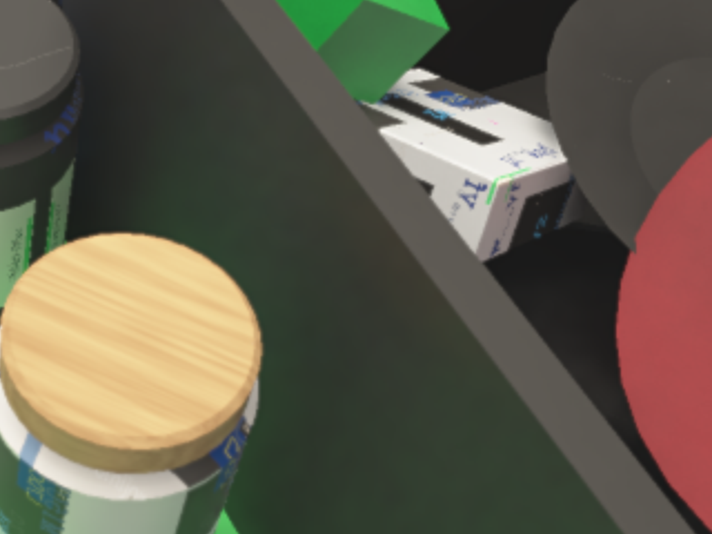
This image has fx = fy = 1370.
[INFO] viewer distance to the cube near column 359, row 5 (centimetres): 37.5
[INFO] the surface at column 655, row 21 or the surface at column 345, row 268 farther away: surface at column 655, row 21
[INFO] the surface at column 52, row 470 depth from viewpoint (centimetres): 31.1
[INFO] the surface at column 383, row 236-the surface at column 541, row 325 closer to camera: surface at column 383, row 236
[INFO] lens-to-surface at column 112, row 156 distance (centimetres): 44.0
[INFO] sensor-to-surface at column 550, row 10 distance (centimetres): 58.2
